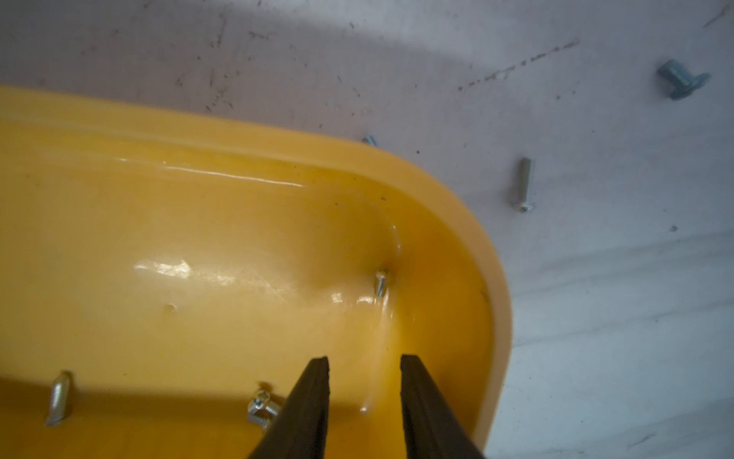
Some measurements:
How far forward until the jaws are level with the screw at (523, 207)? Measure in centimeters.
Estimated 5.6 cm.
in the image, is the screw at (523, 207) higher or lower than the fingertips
The screw at (523, 207) is higher in the image.
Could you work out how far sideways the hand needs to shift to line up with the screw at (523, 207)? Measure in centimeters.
Roughly 7.9 cm to the right for the screw at (523, 207).
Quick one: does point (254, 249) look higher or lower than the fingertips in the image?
Point (254, 249) is higher in the image.
